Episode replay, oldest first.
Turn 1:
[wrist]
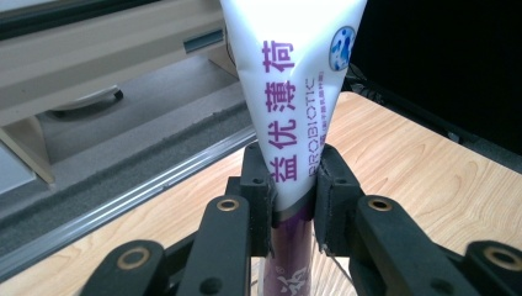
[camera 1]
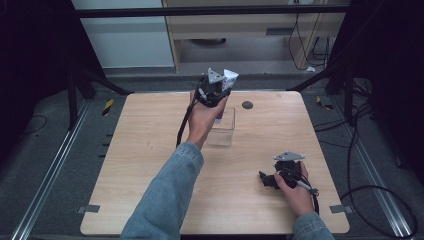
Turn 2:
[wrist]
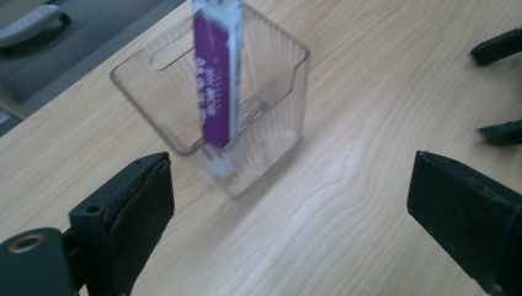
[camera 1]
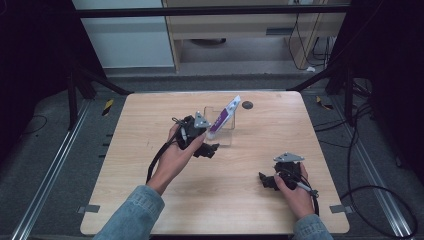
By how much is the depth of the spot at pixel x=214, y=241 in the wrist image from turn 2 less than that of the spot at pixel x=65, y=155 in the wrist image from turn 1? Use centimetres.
111.9 centimeters.

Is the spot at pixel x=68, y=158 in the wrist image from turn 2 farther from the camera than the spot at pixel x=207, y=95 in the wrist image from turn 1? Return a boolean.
False

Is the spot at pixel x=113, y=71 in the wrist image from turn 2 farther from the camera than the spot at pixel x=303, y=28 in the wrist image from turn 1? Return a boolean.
True

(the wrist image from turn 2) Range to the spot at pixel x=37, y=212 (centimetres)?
27.4 centimeters.

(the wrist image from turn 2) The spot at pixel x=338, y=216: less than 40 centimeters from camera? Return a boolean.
True

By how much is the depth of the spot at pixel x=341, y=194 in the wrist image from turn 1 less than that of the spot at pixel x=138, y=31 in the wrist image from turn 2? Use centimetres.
132.5 centimeters.

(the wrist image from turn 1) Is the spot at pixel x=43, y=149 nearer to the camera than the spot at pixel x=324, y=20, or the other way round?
The spot at pixel x=324, y=20.

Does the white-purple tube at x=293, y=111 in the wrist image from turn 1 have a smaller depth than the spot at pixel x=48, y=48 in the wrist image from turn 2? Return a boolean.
True

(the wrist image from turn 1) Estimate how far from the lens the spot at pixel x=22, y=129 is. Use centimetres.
124.8 centimeters.

